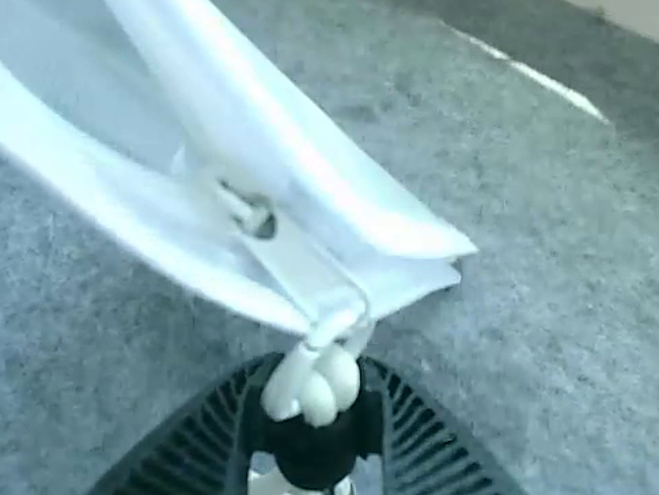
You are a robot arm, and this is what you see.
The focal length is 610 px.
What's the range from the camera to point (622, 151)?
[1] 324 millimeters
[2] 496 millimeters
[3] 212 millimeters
[1]
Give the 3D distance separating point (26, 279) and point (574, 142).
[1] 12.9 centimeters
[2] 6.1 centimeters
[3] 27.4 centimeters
[3]
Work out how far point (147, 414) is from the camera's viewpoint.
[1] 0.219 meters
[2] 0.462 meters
[1]
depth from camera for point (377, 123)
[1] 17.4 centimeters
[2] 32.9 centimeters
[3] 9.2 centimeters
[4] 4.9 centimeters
[2]
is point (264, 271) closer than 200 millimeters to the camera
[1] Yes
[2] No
[1]
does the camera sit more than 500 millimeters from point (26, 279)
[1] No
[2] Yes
[1]
